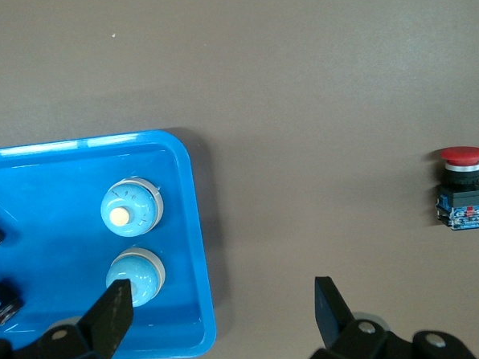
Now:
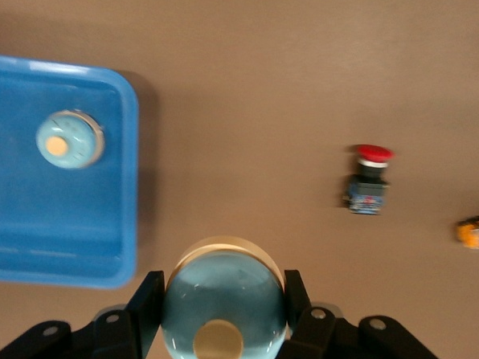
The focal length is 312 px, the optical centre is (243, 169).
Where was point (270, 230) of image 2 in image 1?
[356, 265]
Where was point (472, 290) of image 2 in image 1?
out of view
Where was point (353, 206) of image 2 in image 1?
[452, 222]
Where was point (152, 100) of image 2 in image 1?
[203, 151]
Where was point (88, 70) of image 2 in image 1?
[137, 135]
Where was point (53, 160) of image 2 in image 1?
[119, 231]
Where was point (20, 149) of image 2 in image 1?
[88, 226]
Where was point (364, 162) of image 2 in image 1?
[452, 168]
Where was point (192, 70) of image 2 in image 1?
[237, 111]
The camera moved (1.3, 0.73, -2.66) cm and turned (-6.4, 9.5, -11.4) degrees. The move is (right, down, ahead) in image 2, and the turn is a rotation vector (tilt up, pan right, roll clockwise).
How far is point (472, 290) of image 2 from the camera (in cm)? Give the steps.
Match in image 1: out of view, so can't triangulate
Depth by eye ≈ 43.3 cm
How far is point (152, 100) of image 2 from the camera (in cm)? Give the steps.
Match in image 1: (203, 151)
Lens distortion: small
With the camera's turn undone = (203, 151) rotated by (6.4, -9.5, 11.4) degrees = (156, 101)
Shift in x = 156 - 152 = 4 px, too small to triangulate
Depth by eye ≈ 34.8 cm
